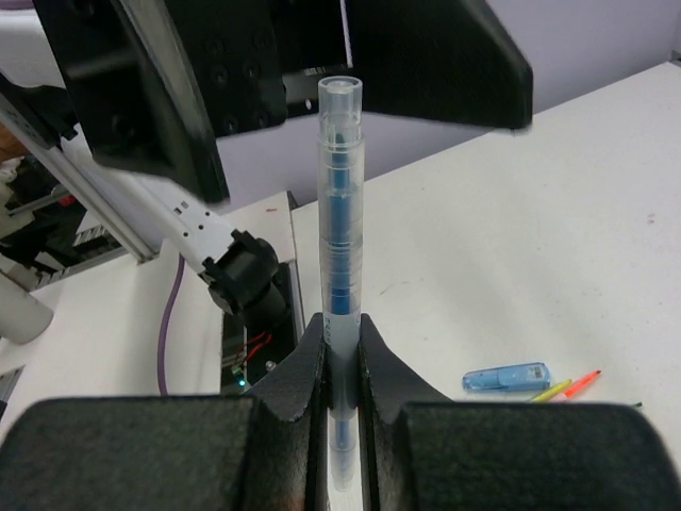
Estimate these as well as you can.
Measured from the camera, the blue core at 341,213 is 95 millimetres away.
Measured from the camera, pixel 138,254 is 793 millimetres away.
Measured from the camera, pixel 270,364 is 526 millimetres away.
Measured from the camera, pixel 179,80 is 91 millimetres away.
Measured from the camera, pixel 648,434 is 32 millimetres away.
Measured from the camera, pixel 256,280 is 498 millimetres away.
